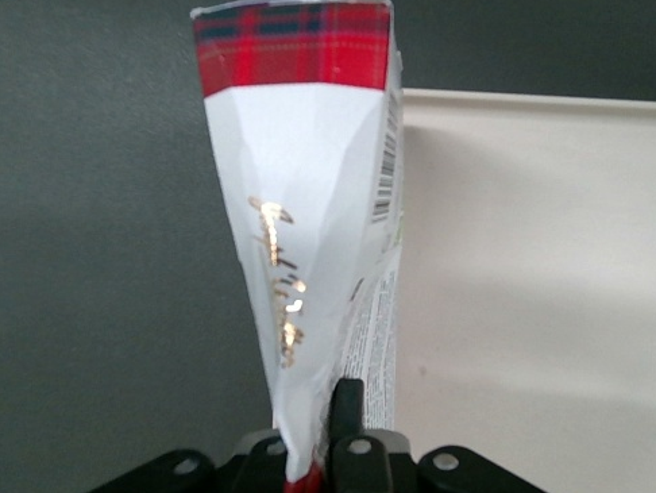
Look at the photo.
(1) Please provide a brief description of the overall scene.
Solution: A black gripper at the bottom of the view holds a white package with a red tartan band and gold script lettering. Behind it are a dark grey surface on the left and a pale, shallow tray-like area on the right.
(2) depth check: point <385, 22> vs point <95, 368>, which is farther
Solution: point <95, 368>
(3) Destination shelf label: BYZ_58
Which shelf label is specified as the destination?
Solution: The specified destination shelf label is BYZ_58.
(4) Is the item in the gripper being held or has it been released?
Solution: The item is being held between the gripper's fingers.
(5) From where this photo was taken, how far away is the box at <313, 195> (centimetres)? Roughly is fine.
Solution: 10
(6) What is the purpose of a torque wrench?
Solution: A torque wrench is used to tighten a fastener to a specified torque.
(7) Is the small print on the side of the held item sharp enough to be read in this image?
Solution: No, the small print is too blurred to be read.
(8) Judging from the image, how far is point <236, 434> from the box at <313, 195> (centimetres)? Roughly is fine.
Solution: 19
